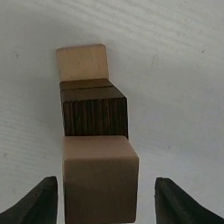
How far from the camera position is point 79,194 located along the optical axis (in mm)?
134

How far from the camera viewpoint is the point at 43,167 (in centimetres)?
24.4

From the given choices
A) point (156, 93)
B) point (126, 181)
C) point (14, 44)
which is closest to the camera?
point (126, 181)

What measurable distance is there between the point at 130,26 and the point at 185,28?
1.45 inches

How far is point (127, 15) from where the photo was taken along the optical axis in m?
0.229

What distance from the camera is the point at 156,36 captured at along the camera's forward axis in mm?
235

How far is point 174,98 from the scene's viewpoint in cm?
24.6

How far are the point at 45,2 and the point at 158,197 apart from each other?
14.3cm

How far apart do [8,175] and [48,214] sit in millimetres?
129

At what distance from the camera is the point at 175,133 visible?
0.253 metres

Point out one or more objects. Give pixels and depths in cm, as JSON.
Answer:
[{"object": "wood block tower", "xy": [94, 113], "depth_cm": 16.4}]

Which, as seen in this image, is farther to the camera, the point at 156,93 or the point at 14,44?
the point at 156,93

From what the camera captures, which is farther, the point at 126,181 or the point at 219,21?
the point at 219,21

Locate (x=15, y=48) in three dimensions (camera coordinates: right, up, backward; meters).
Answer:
(-0.059, 0.038, -0.223)

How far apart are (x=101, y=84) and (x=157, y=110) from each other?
0.199 feet

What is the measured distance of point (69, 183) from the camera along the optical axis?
5.21 inches

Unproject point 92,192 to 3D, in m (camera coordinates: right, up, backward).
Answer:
(-0.007, -0.030, -0.134)

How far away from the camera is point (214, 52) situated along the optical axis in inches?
9.56
